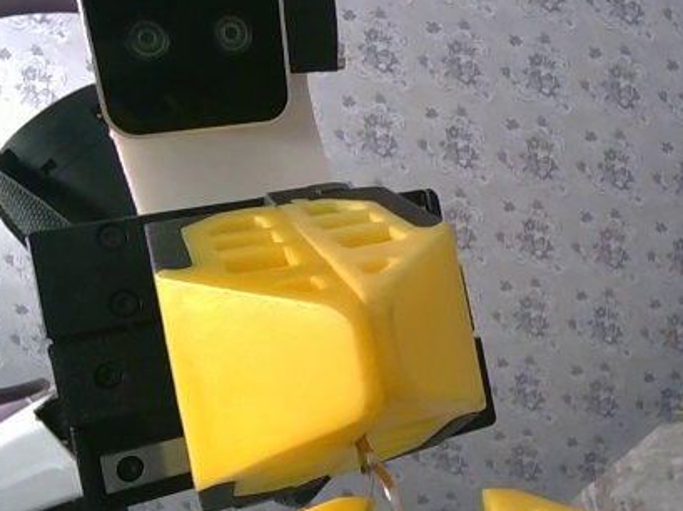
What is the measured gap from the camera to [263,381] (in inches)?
3.15

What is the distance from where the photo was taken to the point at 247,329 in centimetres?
8.1

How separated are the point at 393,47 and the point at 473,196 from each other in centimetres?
17.0

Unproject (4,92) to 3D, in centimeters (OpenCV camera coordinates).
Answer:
(-32.0, -15.5, 66.7)

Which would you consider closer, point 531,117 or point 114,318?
point 114,318

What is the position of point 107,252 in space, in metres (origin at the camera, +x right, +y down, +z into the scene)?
(-0.049, 0.000, 0.143)

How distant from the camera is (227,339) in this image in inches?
3.28

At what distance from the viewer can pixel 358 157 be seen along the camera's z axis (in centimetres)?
67.2

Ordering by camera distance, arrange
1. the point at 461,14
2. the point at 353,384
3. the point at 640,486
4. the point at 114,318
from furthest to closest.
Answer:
the point at 461,14, the point at 640,486, the point at 114,318, the point at 353,384

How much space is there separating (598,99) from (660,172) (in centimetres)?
10.5

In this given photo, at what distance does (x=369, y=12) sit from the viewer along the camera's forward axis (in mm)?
653

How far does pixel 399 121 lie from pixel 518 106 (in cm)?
12.4

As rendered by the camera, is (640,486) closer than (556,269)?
Yes

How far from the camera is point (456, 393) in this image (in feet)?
0.28

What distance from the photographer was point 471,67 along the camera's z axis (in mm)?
658

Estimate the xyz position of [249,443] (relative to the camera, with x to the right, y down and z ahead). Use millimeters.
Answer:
(-11, 23, 80)

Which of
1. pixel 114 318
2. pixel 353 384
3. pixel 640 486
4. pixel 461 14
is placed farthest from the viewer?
pixel 461 14

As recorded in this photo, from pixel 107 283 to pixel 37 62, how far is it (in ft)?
1.98

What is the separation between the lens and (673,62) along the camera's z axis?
650 mm

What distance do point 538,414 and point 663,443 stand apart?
13.8 centimetres

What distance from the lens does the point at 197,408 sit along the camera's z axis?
85mm

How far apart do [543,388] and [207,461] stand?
673 mm

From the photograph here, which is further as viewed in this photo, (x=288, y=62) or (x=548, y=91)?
(x=548, y=91)
